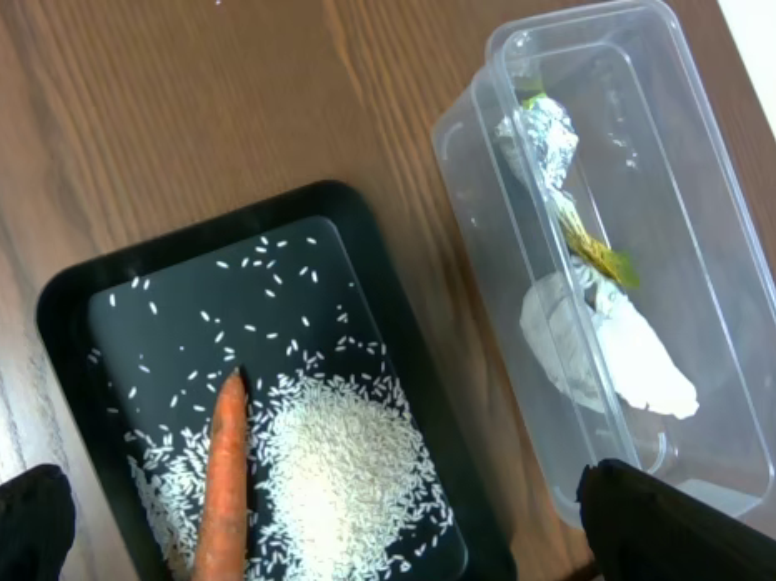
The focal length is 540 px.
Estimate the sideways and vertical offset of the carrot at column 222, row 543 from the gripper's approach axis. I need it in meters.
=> left by 0.053, then down by 0.169
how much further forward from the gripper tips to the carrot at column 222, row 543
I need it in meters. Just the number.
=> 0.128
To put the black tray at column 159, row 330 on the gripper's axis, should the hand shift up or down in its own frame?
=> down
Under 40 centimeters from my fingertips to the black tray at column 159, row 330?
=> yep
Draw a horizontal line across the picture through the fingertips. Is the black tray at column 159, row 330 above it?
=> yep
